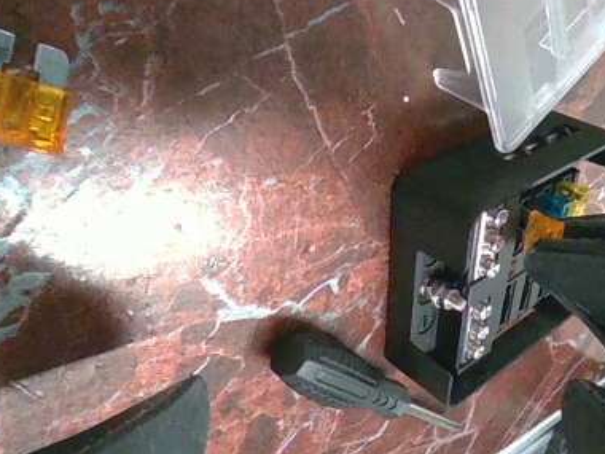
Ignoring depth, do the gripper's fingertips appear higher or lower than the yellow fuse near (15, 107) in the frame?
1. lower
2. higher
1.

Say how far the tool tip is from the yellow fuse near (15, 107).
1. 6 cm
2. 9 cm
2.

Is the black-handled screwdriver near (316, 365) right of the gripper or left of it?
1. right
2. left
2.

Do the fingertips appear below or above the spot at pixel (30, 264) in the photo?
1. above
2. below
2.

